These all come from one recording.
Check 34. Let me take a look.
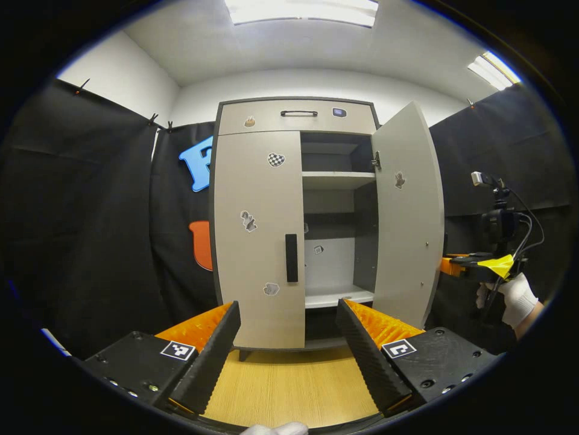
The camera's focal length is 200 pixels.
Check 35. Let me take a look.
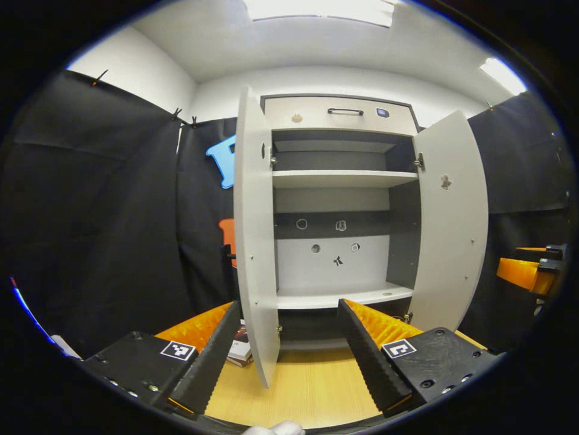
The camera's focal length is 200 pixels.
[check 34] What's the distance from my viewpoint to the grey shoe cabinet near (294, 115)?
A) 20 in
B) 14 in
A) 20 in
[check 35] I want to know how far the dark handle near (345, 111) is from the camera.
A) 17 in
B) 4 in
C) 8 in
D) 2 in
A) 17 in
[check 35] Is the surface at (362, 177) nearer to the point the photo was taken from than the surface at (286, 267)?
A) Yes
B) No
A) Yes
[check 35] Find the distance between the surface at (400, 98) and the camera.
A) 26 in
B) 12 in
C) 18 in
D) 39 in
D) 39 in
